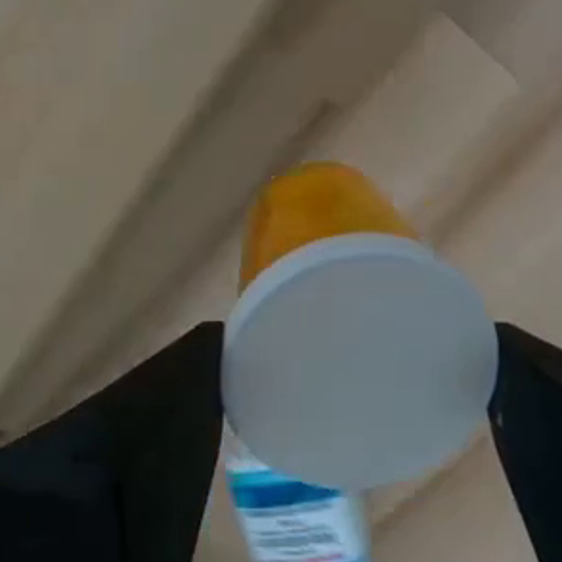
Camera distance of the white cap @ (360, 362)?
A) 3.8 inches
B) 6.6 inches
A) 3.8 inches
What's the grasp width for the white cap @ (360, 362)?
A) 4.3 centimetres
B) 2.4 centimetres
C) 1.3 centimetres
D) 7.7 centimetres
A) 4.3 centimetres
